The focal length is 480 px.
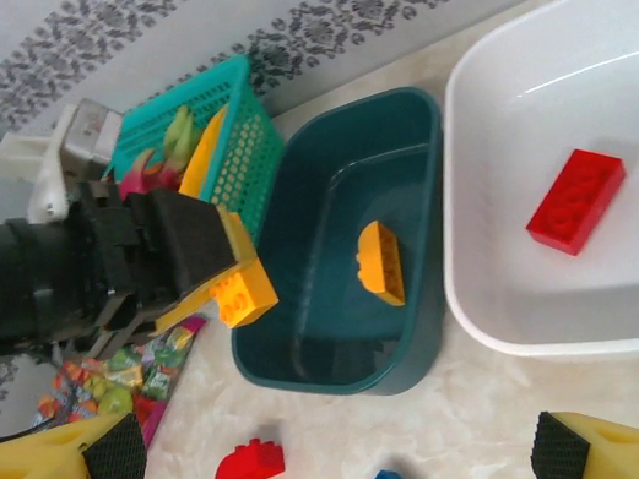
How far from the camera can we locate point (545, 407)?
281mm

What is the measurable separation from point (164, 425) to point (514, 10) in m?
0.526

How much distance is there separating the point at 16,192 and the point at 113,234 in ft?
2.150

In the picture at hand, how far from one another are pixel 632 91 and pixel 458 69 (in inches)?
4.77

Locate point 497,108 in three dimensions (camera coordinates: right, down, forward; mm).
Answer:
(140, -103, 377)

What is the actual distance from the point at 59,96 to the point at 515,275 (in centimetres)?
61.2

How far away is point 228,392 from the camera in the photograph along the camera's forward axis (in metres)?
0.454

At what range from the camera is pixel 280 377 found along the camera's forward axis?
379 millimetres

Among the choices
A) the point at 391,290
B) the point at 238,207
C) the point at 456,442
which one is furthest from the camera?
the point at 238,207

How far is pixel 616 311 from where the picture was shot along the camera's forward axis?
0.276 meters

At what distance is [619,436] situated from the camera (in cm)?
7.5

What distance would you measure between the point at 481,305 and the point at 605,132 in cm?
15.5

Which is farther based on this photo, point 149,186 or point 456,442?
point 149,186

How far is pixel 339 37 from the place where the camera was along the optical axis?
50.7 centimetres

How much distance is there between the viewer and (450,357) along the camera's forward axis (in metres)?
0.332

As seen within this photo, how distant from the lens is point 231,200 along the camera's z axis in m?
0.478

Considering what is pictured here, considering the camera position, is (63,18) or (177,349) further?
(63,18)

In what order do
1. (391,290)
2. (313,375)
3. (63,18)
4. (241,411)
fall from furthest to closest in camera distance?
(63,18), (241,411), (313,375), (391,290)

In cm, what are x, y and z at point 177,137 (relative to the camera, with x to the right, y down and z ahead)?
(-17.2, -12.3, 59.4)

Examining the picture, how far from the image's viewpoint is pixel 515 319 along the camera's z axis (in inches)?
12.27

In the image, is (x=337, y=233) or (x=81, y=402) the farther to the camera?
(x=81, y=402)

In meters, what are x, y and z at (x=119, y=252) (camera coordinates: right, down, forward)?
(-0.086, 0.006, 0.211)

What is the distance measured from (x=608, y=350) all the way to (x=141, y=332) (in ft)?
0.769
